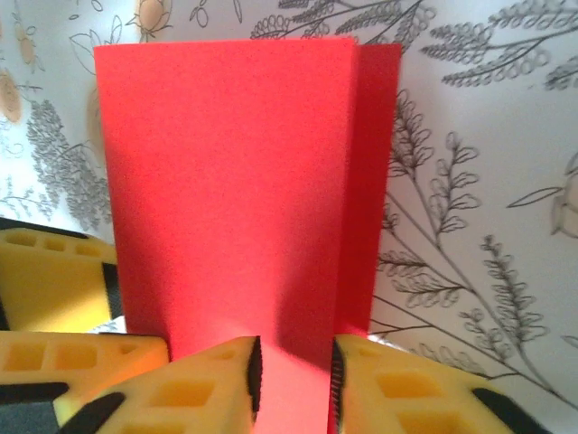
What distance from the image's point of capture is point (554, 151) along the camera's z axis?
6.7cm

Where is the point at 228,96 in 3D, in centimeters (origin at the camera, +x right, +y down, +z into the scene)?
(-1.4, -2.7, 8.0)

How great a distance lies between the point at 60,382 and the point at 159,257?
0.129ft

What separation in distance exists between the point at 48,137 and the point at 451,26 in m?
0.20

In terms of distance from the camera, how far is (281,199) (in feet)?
0.27

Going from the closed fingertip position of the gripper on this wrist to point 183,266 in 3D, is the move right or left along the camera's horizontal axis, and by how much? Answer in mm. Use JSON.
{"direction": "left", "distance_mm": 33}

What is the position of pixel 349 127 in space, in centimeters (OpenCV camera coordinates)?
(1.2, -1.8, 7.2)

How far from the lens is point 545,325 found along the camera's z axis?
75 mm

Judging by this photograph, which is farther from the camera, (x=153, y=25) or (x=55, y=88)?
(x=55, y=88)

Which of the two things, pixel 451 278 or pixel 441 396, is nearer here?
pixel 441 396

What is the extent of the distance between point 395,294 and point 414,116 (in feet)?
0.15

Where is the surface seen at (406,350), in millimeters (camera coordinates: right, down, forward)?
(31, 36, 96)

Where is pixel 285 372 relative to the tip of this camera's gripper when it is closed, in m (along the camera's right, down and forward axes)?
(-0.003, 0.007, 0.004)

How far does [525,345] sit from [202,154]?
8.7cm

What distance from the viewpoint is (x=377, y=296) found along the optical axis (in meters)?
0.10

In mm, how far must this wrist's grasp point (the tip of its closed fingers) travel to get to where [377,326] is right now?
24

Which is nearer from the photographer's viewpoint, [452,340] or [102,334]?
[452,340]

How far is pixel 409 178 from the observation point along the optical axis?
0.08 meters

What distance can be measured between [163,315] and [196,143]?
0.193ft

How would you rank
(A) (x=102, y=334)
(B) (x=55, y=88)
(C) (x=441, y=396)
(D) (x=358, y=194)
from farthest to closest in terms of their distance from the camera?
(B) (x=55, y=88) > (A) (x=102, y=334) > (D) (x=358, y=194) > (C) (x=441, y=396)

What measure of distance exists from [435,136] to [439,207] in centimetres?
1.6

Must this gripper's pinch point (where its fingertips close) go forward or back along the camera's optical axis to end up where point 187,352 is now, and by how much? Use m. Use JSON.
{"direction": "forward", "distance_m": 0.021}

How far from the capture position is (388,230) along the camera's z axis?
9.0cm

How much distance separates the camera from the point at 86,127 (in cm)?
16.1

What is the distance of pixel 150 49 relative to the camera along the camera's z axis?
85 mm

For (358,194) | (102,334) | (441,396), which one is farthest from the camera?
(102,334)

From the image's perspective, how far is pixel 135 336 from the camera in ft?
0.38
